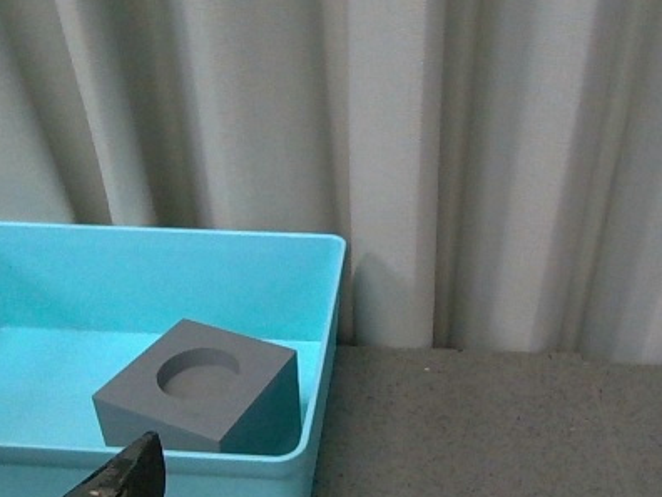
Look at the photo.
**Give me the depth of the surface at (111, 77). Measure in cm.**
49.3cm

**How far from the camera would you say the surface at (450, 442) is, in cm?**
46.4cm

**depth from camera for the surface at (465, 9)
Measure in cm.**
46.1cm

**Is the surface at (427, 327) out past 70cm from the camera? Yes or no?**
No

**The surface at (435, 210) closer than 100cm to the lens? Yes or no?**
Yes

